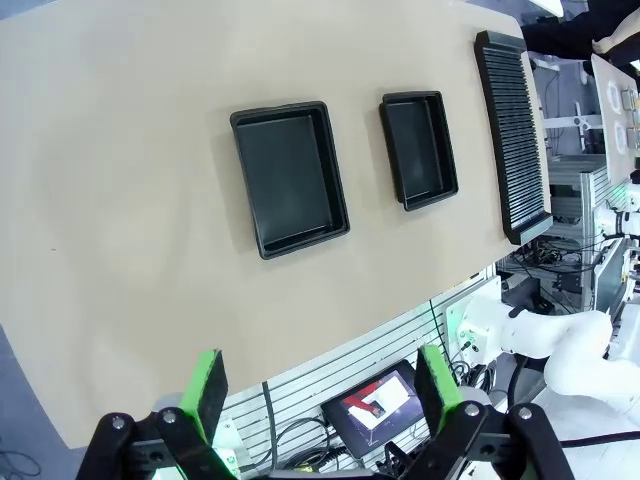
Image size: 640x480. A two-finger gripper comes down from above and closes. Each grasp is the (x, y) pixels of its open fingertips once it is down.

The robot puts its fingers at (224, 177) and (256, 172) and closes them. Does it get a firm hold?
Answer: Yes

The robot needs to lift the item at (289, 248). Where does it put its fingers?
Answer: [[310, 159], [338, 155]]

